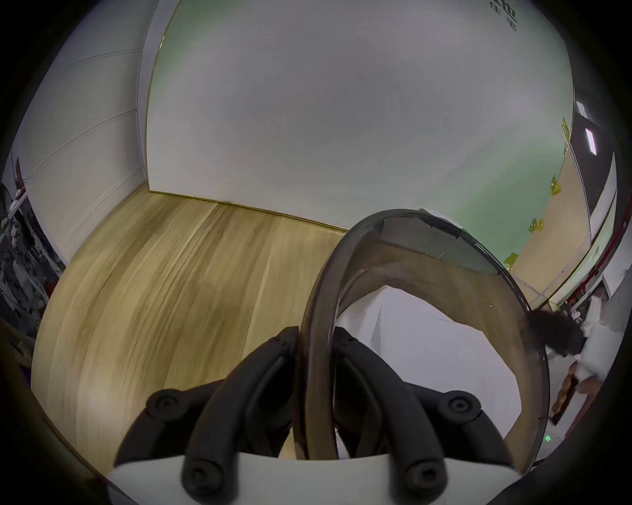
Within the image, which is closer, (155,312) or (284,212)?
(155,312)

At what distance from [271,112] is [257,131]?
40mm

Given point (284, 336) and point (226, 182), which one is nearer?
point (284, 336)

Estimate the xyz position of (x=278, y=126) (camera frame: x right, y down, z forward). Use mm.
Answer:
(-62, -211, 262)

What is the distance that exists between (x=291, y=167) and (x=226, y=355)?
306 millimetres

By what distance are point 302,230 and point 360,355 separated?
30.4 cm

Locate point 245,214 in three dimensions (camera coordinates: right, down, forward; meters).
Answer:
(-0.139, -0.077, 0.348)

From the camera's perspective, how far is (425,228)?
0.215m

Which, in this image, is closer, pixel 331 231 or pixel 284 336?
pixel 284 336

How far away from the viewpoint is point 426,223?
0.691 ft

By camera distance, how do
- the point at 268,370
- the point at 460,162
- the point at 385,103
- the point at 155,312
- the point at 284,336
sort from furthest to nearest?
the point at 460,162 → the point at 385,103 → the point at 155,312 → the point at 284,336 → the point at 268,370

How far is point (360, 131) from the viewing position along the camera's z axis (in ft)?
0.873

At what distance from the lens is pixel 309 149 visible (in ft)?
0.948

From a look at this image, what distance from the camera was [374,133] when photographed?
0.875 ft

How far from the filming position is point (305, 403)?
6.6 centimetres

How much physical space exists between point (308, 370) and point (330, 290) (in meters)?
0.047

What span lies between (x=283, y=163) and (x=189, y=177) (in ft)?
0.671

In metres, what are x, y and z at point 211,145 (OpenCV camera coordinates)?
(-0.194, -0.200, 0.273)

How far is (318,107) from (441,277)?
33.0cm

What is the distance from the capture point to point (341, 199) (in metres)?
0.348

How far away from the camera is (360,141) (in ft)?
0.908

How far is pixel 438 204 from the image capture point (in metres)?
0.344

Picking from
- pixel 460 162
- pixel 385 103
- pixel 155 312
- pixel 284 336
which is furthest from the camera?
pixel 460 162
